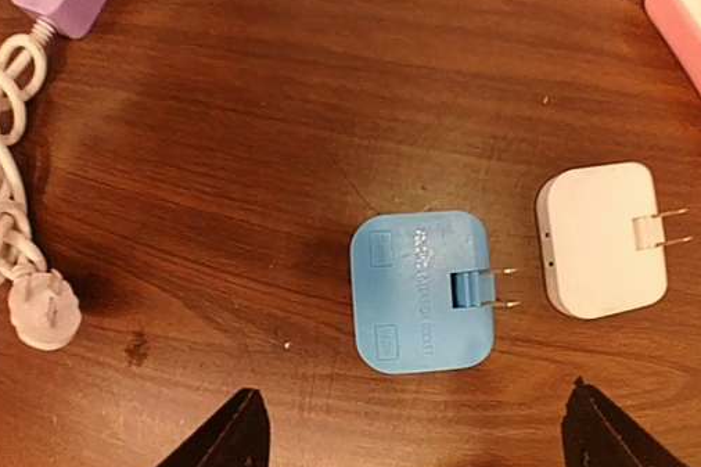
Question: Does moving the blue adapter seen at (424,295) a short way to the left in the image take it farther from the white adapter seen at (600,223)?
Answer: yes

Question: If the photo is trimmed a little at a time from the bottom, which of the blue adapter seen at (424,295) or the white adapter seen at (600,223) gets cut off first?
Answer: the blue adapter

